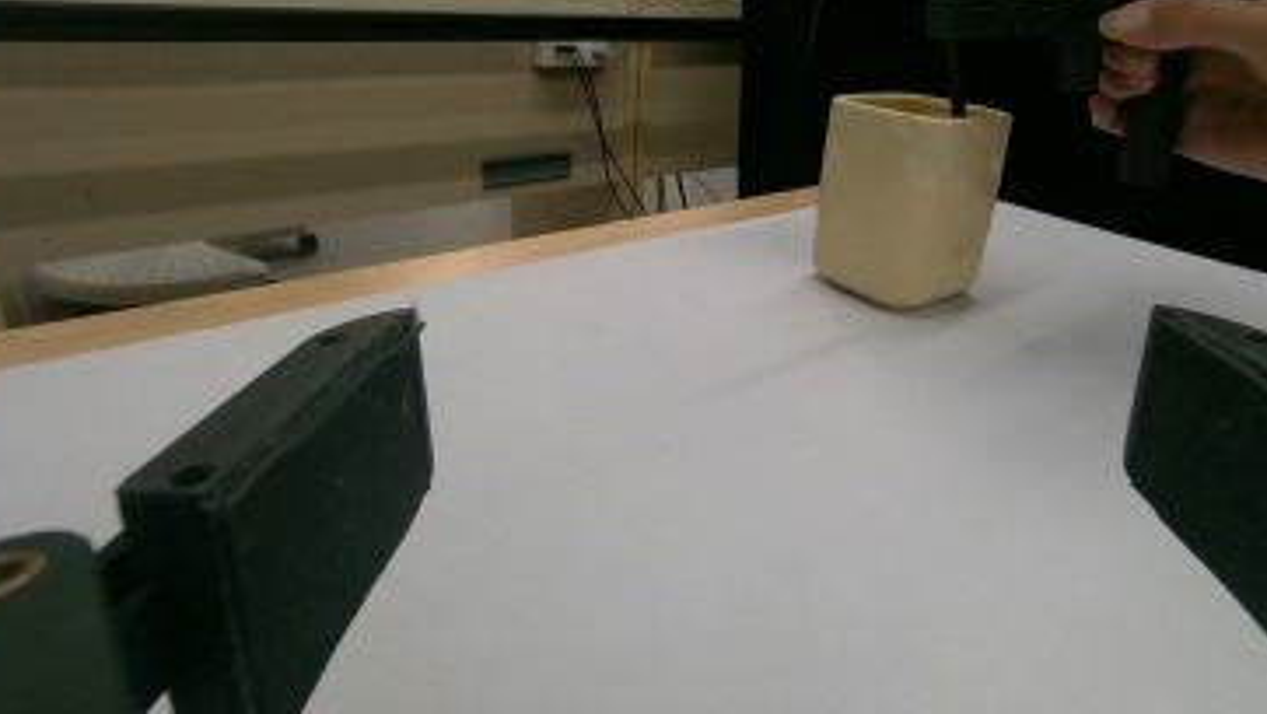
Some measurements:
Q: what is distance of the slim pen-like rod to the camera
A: 396 mm
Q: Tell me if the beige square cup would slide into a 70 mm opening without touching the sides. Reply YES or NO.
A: NO
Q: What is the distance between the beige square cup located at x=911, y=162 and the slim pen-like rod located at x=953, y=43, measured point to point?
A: 67 mm
